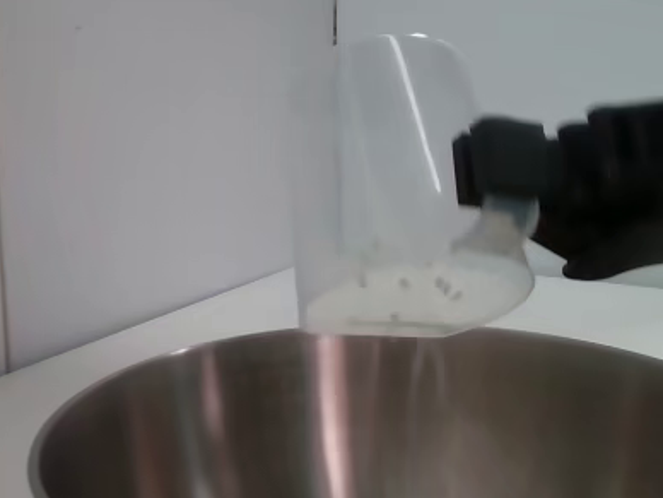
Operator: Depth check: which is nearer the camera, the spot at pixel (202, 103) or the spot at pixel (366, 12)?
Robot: spot at pixel (202, 103)
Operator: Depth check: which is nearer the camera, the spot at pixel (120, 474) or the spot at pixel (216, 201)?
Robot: spot at pixel (120, 474)
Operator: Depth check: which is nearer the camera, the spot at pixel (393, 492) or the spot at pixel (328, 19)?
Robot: spot at pixel (393, 492)
